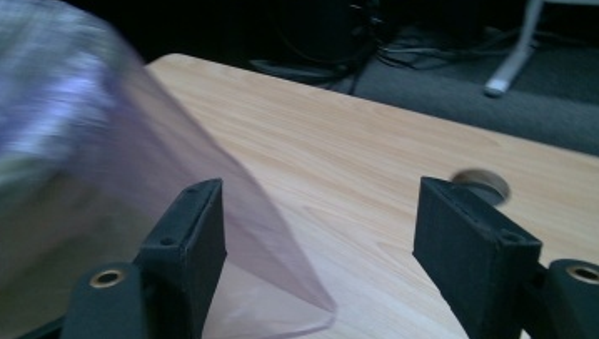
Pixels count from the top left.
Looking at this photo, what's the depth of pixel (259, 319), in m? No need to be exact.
0.26 m
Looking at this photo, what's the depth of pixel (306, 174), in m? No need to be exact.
0.37 m
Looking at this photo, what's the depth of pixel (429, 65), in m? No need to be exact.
1.74 m
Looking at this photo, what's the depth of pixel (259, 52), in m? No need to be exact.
1.69 m
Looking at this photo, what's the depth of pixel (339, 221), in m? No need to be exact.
0.32 m
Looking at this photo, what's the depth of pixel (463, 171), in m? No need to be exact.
0.34 m
